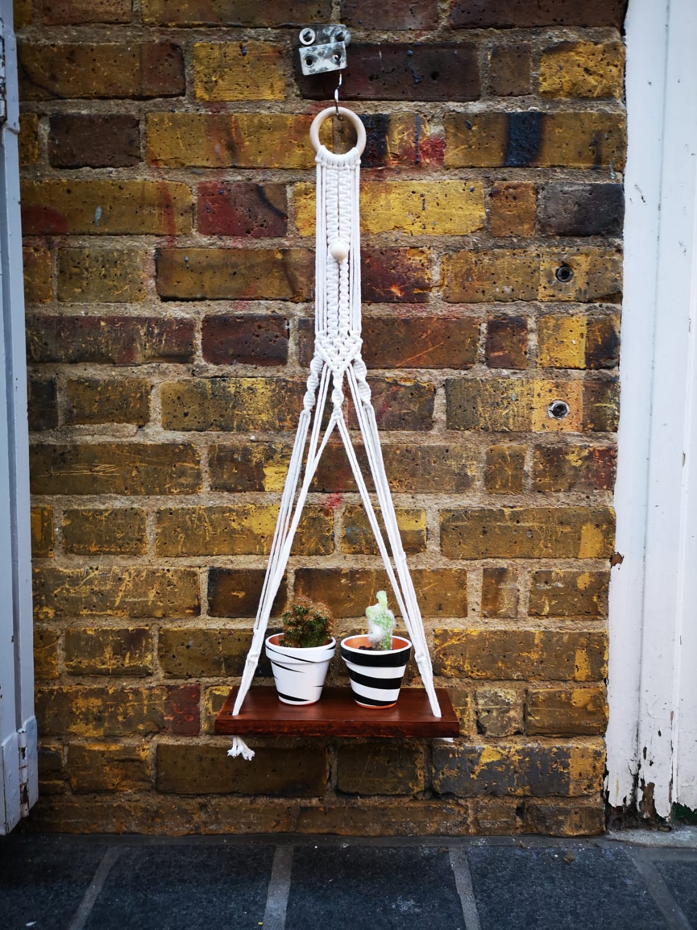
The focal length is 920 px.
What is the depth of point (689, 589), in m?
1.109
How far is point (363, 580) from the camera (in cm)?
108.8
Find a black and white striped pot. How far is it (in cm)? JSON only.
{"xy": [376, 669], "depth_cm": 99.8}
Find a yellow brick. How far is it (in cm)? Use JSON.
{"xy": [238, 71], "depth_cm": 104.7}
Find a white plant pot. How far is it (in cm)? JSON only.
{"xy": [300, 669], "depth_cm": 100.2}
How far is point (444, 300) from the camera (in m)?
1.069
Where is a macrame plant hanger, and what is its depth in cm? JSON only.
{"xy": [339, 374], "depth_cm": 101.2}
